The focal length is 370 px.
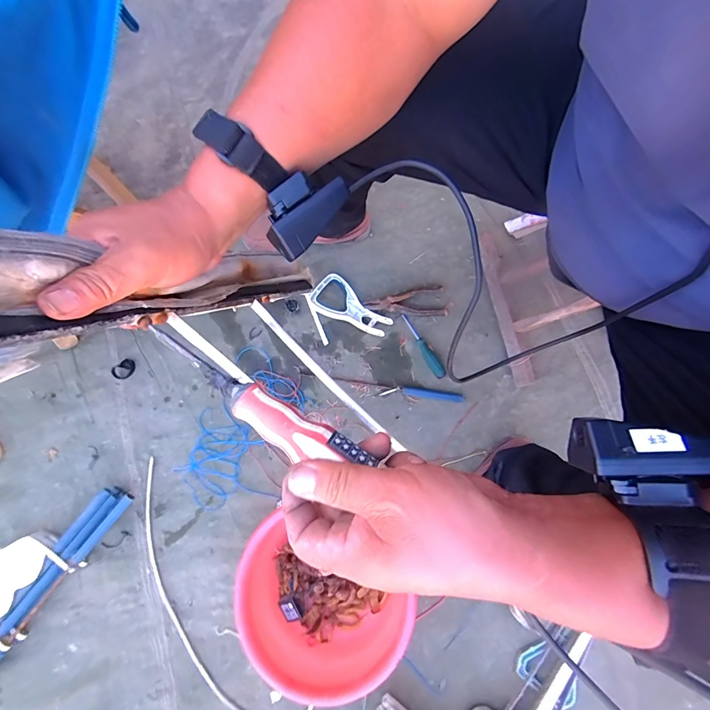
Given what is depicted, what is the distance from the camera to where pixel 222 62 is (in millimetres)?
875

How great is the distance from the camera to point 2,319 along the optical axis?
0.185 meters

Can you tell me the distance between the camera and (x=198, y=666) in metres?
0.576

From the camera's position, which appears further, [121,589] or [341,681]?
[121,589]

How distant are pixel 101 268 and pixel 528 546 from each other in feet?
0.897

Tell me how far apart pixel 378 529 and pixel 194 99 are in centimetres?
104.8

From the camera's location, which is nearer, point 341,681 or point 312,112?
point 312,112

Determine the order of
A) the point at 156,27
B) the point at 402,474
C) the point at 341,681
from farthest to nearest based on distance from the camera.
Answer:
the point at 156,27
the point at 341,681
the point at 402,474

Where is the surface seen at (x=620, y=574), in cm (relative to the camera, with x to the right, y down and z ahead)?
(12.2, 10.0, 16.9)

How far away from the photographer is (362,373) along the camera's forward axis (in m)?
0.724

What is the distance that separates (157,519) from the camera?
2.128 feet

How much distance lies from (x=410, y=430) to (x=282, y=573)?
1.068 ft

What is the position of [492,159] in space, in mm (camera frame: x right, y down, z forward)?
(139, -196, 372)

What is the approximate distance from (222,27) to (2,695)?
1381mm

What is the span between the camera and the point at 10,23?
0.282 metres

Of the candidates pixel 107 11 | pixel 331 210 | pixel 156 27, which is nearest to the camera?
pixel 331 210

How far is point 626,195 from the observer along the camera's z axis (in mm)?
250

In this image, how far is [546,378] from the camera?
0.729 meters

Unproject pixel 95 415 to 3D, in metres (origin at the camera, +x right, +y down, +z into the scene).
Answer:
(-0.474, 0.111, 0.675)

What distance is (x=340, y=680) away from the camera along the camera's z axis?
1.683 feet

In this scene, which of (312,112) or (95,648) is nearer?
(312,112)

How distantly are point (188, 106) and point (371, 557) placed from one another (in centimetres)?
104.2

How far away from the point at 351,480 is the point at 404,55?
10.98 inches
